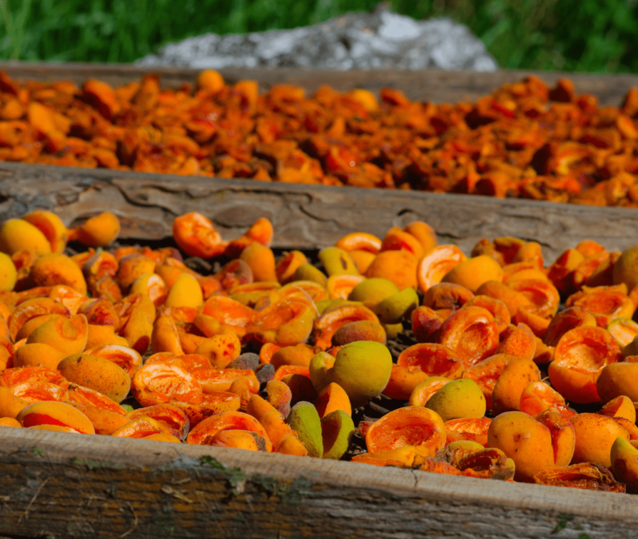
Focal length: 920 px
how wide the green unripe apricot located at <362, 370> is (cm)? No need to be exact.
About 3 centimetres.

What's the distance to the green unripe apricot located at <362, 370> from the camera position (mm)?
About 500 millimetres.

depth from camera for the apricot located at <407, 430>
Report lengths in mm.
About 487 millimetres.

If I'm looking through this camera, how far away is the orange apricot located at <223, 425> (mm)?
About 479 millimetres.

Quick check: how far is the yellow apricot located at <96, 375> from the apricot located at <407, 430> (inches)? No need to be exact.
About 7 inches.

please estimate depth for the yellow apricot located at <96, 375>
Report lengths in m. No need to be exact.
About 0.50 metres.

